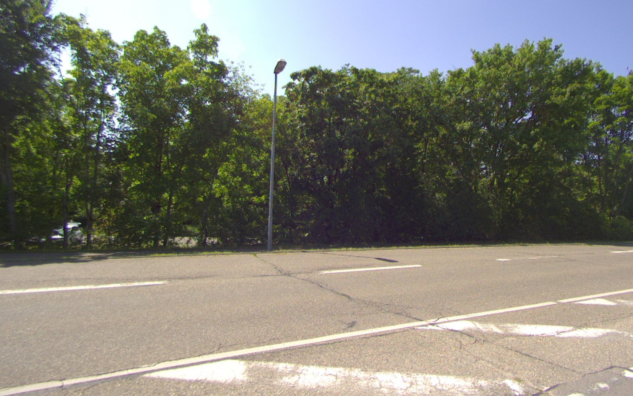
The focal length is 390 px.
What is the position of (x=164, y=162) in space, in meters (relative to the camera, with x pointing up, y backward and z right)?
(1.64, -18.54, -7.32)

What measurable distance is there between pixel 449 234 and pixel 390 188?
4.40m

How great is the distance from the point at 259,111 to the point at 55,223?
10.7 m

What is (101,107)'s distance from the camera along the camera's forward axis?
17.2 m

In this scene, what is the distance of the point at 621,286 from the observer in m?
7.25

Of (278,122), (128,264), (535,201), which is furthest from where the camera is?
(535,201)

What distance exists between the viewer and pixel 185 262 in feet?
29.0

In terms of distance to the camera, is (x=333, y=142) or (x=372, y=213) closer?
(x=333, y=142)

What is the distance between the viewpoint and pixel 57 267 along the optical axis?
7.82 metres

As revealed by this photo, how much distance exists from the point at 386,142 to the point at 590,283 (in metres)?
12.1

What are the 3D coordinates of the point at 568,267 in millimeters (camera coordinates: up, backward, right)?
(-1576, -9188, 5924)

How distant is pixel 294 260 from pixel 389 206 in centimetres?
1201

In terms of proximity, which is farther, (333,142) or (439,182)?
(439,182)

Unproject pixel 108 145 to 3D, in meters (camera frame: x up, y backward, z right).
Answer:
(2.18, -16.76, -9.06)

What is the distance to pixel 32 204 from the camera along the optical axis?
17.7m

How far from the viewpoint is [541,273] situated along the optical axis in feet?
27.5

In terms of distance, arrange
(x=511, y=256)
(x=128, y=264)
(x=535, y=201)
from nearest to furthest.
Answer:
1. (x=128, y=264)
2. (x=511, y=256)
3. (x=535, y=201)

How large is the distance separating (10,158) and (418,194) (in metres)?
19.7

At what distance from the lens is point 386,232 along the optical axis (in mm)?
20169

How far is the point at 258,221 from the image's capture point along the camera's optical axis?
19.7 metres

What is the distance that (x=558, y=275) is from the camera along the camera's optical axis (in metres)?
8.17

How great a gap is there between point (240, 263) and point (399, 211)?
1294 cm

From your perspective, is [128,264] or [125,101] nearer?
[128,264]
